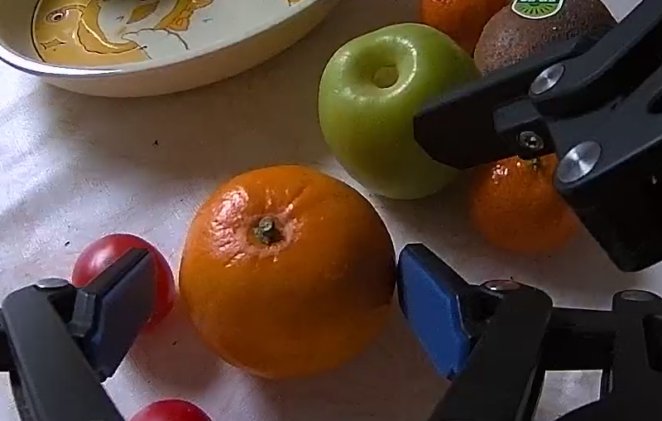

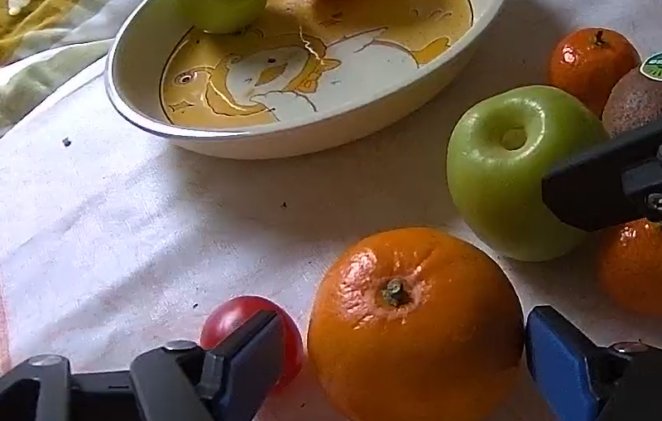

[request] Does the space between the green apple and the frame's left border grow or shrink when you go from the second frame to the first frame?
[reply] Shrink.
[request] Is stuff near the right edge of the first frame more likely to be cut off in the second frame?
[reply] Yes.
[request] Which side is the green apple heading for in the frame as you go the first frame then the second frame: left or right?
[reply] Right.
